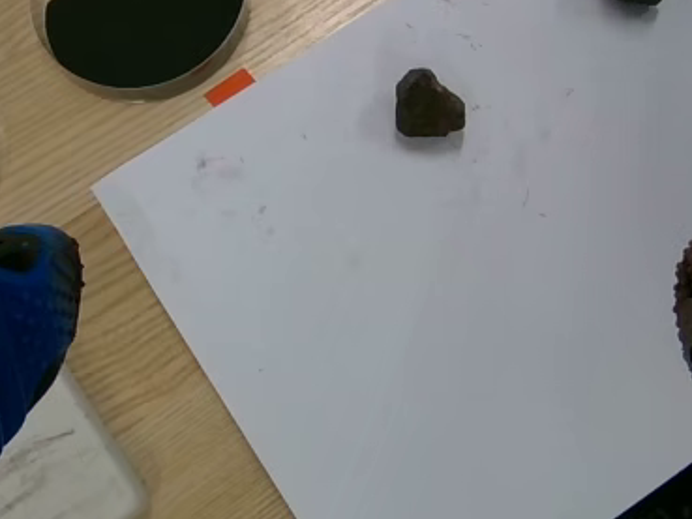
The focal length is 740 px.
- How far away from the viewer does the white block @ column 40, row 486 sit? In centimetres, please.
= 24.8
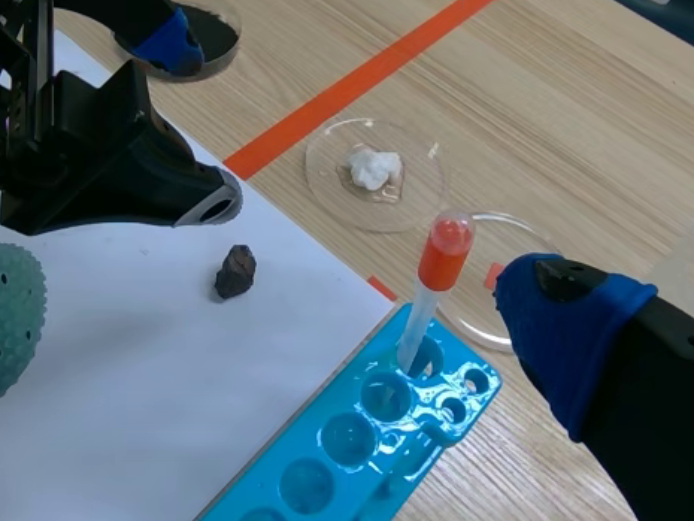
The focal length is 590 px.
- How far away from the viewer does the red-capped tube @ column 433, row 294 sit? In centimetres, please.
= 22.4
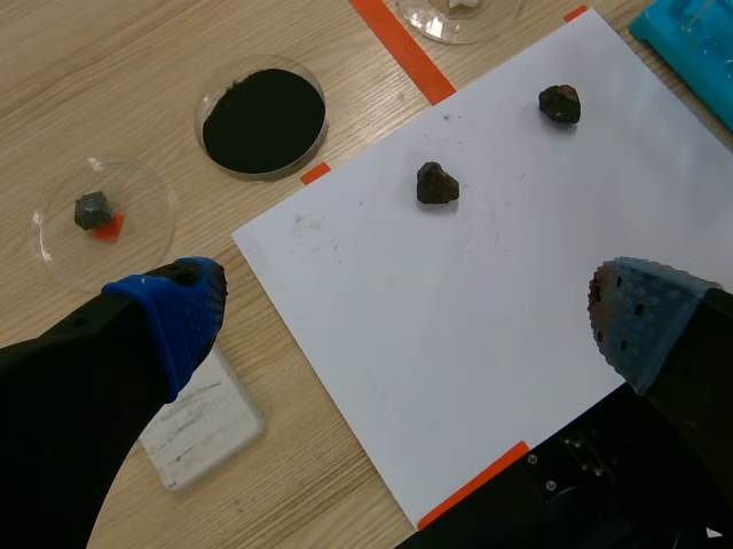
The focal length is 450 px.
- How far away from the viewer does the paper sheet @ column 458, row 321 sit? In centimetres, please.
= 27.2
